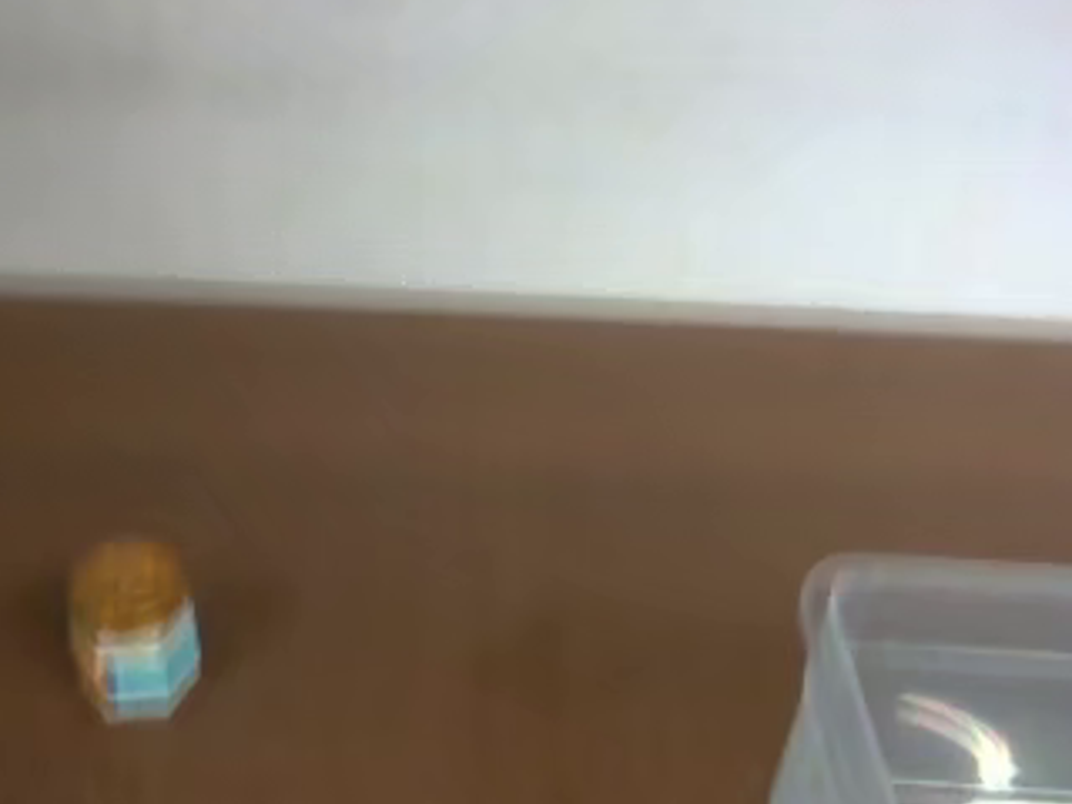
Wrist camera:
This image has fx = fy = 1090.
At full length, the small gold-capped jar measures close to 6.7 centimetres.
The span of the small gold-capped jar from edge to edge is 4.2 centimetres.
